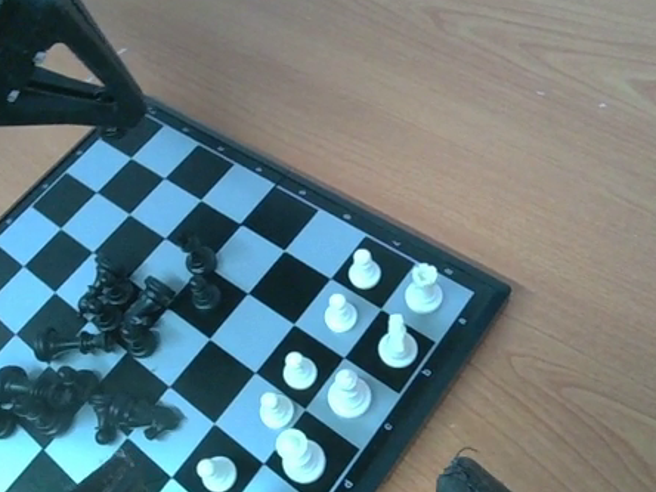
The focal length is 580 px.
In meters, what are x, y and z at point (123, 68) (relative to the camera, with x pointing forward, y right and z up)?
(0.266, -0.095, 0.082)

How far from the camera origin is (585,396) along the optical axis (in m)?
0.28

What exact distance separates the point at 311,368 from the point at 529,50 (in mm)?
259

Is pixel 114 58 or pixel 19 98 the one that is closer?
pixel 19 98

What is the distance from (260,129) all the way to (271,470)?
22.3 cm

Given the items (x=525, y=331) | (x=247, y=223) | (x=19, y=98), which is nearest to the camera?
(x=19, y=98)

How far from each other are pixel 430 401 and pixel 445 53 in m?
0.24

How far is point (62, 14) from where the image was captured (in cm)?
21.6

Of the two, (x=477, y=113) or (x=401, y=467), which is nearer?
(x=401, y=467)

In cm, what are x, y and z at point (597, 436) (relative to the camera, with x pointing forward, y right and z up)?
(26.7, 12.2, -8.7)

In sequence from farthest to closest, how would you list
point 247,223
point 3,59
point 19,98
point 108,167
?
1. point 108,167
2. point 247,223
3. point 19,98
4. point 3,59

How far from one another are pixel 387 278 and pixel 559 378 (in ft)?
0.31

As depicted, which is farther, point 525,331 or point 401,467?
point 525,331

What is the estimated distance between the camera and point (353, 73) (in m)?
0.40

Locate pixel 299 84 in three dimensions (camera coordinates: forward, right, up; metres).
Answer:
(0.404, -0.020, 0.110)

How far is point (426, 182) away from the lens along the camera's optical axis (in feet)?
1.15

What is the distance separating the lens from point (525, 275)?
31.2 centimetres

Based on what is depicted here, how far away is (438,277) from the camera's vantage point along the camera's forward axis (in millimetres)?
299

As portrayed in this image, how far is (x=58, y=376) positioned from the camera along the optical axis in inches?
10.77

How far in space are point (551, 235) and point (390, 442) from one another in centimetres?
14.5

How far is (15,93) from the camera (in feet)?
0.76

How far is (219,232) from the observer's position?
0.33m

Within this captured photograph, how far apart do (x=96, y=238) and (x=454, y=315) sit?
0.686 ft
